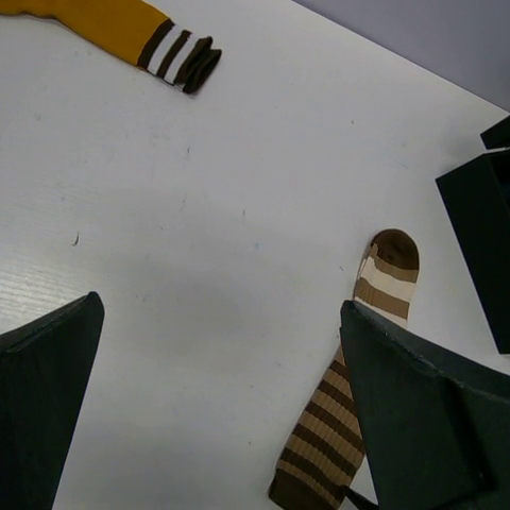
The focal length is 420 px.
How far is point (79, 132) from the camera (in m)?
0.39
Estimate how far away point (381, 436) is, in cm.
10.7
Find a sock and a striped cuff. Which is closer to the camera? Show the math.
Sock: at (321, 457), depth: about 39.7 cm
Striped cuff: at (182, 58), depth: about 44.5 cm
Compare the depths: 39.7 < 44.5
Closer: sock
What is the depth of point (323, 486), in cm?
39.2
